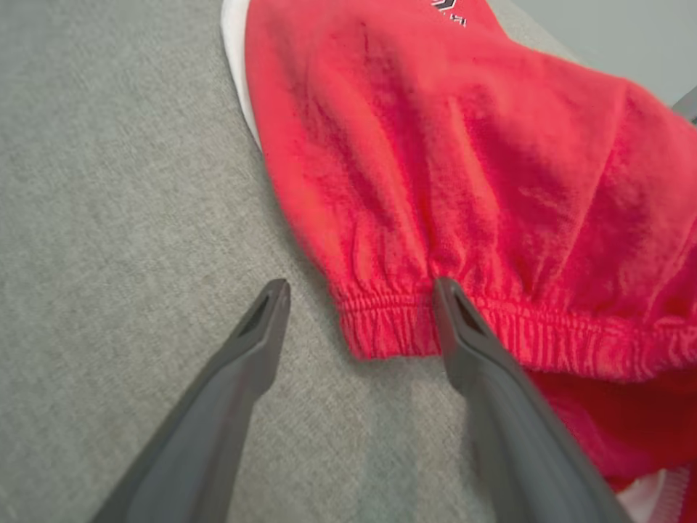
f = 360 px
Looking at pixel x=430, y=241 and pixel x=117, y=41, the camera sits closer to pixel x=430, y=241.
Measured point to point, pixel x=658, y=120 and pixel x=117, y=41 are 0.207 meters apart.
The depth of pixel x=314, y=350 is 0.119 meters.
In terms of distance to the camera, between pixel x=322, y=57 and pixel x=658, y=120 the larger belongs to pixel x=322, y=57.
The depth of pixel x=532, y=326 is 0.108 meters.
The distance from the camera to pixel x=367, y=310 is 0.114 meters.
